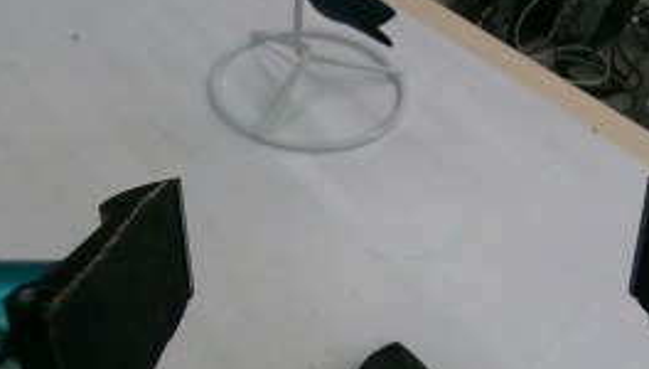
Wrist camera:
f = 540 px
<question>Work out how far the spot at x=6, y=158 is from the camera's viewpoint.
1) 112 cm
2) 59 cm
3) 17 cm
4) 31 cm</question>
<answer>4)</answer>
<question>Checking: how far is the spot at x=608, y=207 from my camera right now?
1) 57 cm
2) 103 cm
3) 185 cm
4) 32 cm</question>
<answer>4)</answer>
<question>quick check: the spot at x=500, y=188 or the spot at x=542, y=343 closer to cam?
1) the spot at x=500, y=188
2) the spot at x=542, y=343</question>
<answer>2)</answer>
